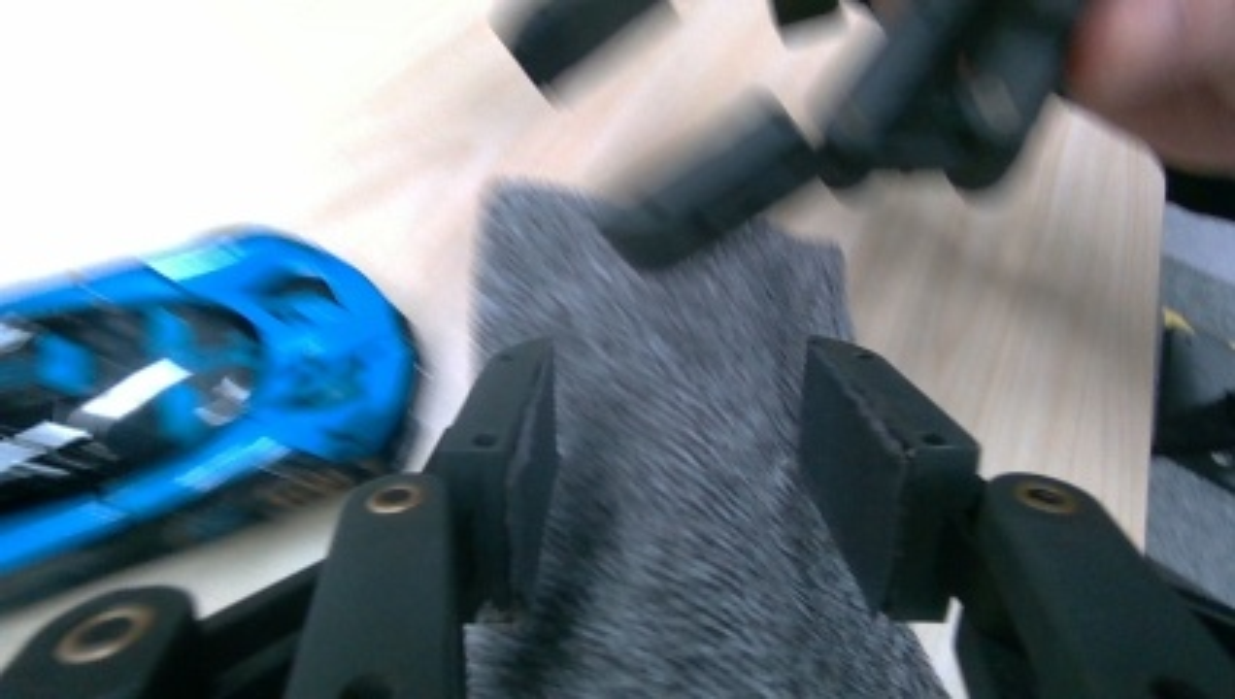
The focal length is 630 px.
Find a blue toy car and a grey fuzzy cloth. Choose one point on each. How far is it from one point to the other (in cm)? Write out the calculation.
Blue toy car: at (208, 365), depth ~ 13.9 cm
Grey fuzzy cloth: at (697, 604), depth ~ 14.3 cm
Difference in the image plane ~ 12.2 cm
Depth difference = 14.3 - 13.9 = 0.4 cm
Distance = sqrt(difference in the image plane**2 + depth difference**2) = sqrt(12.2**2 + 0.4**2) = 12.2 cm
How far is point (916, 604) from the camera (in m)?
0.07
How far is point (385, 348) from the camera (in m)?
0.15
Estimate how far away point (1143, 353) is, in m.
0.22
